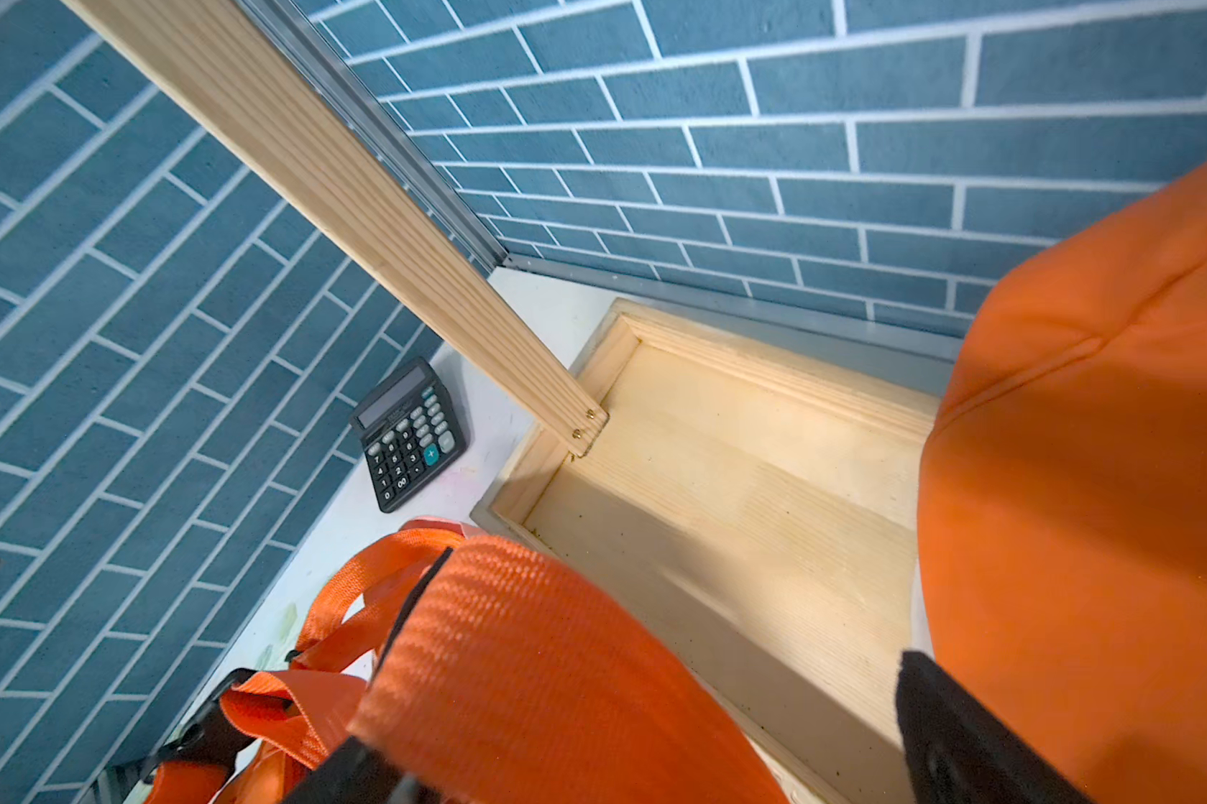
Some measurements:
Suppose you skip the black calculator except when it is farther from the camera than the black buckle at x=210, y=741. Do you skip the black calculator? No
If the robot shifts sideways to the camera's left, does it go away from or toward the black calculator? Toward
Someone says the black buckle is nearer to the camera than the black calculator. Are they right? Yes
